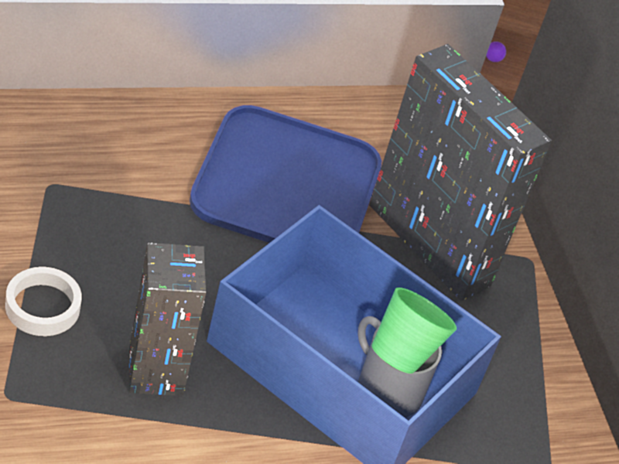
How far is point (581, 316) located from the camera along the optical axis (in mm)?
2401

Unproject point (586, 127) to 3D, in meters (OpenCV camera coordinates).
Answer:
(0.407, -0.154, 2.364)

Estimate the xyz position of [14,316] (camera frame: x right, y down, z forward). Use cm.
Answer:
(-37.4, 10.7, 203.3)

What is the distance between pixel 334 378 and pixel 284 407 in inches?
4.57

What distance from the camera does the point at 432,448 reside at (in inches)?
80.18

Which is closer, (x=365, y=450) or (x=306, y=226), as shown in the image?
(x=365, y=450)

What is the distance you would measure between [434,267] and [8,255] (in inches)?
22.98

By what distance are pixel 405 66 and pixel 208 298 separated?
0.56 m

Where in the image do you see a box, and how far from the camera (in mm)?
(166, 319), 1903 mm

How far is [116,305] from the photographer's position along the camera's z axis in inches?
82.57

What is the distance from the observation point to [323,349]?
83.00 inches

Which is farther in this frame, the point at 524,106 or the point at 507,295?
the point at 524,106

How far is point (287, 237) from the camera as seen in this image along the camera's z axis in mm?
2084

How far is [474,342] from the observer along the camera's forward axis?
6.747 feet

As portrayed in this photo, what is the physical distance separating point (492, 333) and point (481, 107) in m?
0.29

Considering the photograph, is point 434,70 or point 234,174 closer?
point 434,70

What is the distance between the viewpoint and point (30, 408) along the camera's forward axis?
196.2 centimetres

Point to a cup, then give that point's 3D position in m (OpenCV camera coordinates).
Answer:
(411, 331), at (0.123, 0.120, 1.939)

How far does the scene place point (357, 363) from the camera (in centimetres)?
210.4
